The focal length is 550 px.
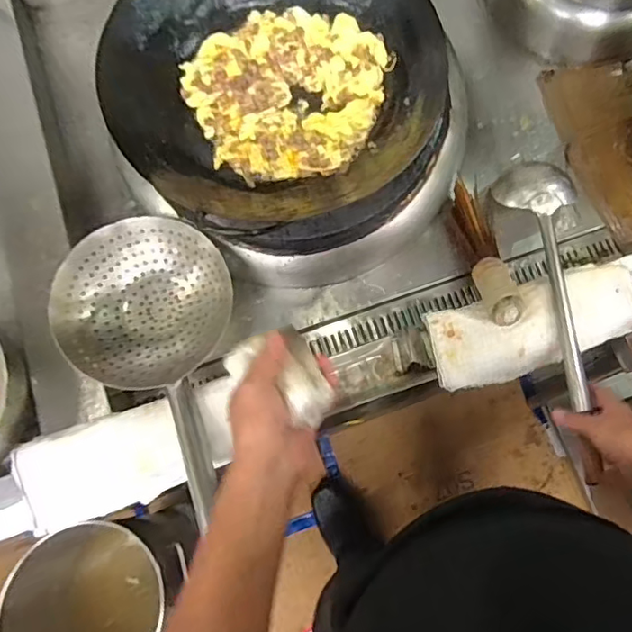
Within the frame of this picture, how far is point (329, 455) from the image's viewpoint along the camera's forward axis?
5.382ft

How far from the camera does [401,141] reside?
78.8 cm

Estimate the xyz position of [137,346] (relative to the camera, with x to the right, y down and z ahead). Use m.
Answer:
(-0.244, 0.044, 0.863)

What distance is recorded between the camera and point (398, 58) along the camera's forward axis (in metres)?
0.799

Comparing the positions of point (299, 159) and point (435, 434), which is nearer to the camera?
point (299, 159)

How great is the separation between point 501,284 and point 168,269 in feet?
1.607

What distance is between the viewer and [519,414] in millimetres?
1528

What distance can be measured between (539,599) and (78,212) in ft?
3.040

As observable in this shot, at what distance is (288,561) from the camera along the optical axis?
1.564 m

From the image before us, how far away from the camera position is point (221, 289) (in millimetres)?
896

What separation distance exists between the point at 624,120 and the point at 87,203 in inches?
38.12

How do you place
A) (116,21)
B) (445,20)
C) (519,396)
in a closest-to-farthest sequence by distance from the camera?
1. (116,21)
2. (445,20)
3. (519,396)

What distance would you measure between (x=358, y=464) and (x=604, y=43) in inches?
48.62

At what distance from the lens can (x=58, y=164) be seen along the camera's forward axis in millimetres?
1043

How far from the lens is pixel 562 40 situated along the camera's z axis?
93.9cm

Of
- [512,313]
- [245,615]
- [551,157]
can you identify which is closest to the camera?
[245,615]

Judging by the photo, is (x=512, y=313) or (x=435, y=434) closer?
(x=512, y=313)

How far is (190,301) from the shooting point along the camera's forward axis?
87.7 cm

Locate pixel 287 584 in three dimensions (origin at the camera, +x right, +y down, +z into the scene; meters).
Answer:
(-0.060, 0.728, 1.536)

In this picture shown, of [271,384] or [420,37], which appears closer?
[271,384]

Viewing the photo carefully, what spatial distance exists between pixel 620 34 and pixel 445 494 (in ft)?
3.950

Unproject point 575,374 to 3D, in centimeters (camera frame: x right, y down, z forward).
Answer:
(36.4, 8.3, 71.5)

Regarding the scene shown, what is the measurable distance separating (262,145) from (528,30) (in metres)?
0.563
